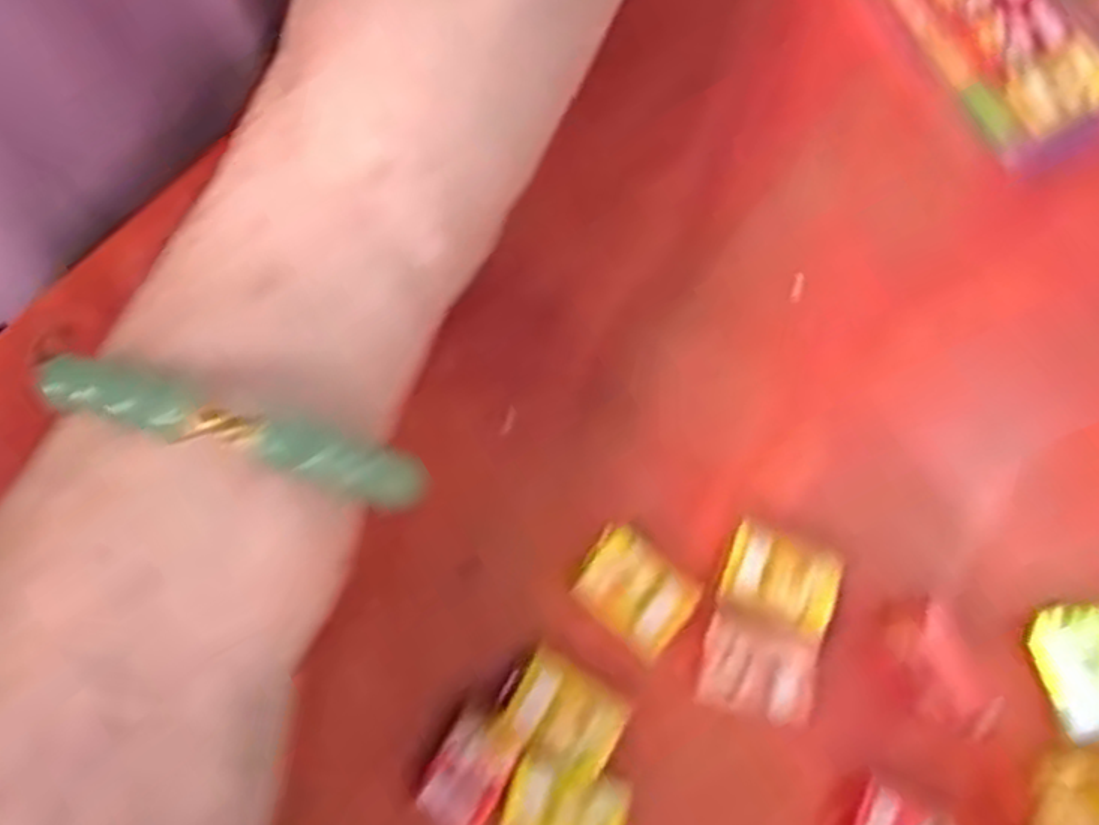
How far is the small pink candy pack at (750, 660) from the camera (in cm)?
23.5
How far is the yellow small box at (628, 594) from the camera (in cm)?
24.0
